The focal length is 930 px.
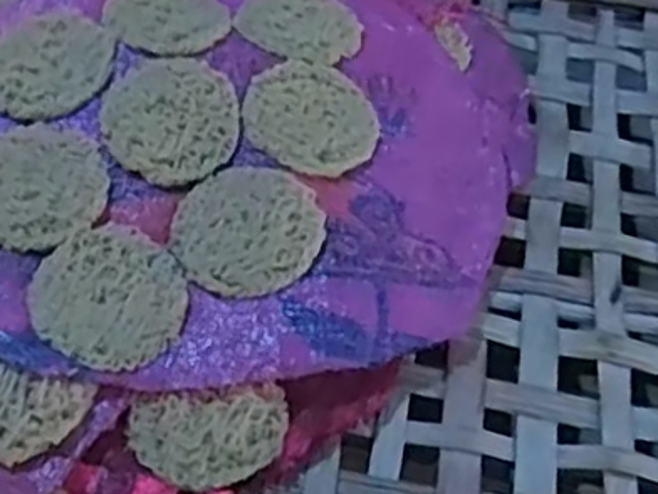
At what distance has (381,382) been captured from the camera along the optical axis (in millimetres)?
482

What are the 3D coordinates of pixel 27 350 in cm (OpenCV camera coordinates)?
(-14.9, 5.1, 45.6)

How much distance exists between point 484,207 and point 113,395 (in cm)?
24.0

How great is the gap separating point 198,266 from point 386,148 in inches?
5.54

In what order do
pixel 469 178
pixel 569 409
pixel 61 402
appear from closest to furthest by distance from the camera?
pixel 61 402, pixel 569 409, pixel 469 178

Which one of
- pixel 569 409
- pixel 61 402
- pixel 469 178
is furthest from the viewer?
pixel 469 178

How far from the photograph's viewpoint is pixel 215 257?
0.497 m

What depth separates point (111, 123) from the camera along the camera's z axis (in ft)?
1.735

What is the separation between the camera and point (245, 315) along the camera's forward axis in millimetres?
487

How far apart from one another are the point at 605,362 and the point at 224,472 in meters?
0.217

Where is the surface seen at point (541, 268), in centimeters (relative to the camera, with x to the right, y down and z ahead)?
(12.5, 1.2, 55.2)

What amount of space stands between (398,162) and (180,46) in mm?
150

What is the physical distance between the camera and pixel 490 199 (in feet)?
1.826

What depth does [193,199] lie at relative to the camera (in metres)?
0.516

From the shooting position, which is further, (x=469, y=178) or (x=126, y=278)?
(x=469, y=178)

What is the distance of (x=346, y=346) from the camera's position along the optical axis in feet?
1.569

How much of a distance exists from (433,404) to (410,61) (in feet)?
0.775

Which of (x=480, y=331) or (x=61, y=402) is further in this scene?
(x=480, y=331)

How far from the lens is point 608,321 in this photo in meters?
0.526

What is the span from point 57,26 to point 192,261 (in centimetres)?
18.3

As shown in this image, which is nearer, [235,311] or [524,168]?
[235,311]

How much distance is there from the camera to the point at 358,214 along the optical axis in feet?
1.725

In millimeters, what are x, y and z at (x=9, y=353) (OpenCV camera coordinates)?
(-158, 53, 456)
